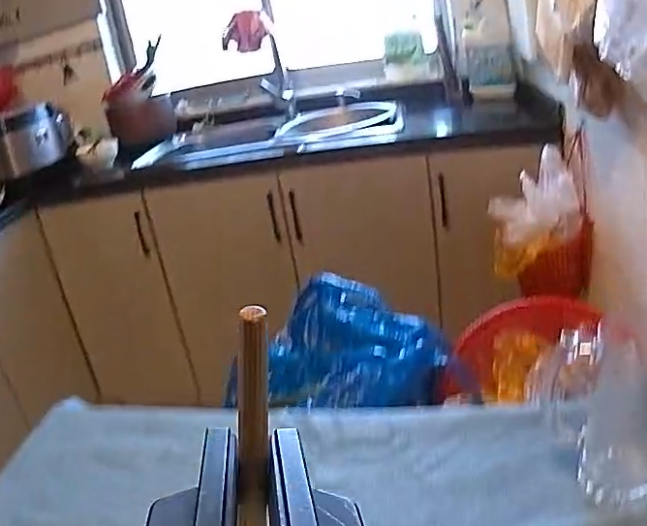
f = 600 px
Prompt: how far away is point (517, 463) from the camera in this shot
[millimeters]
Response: It's about 511 mm away.

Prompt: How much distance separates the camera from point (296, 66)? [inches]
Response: I'd estimate 77.1 in.

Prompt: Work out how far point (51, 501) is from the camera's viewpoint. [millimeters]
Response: It's 522 mm away.

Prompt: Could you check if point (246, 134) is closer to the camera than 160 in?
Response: Yes.

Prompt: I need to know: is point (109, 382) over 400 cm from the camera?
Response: No.

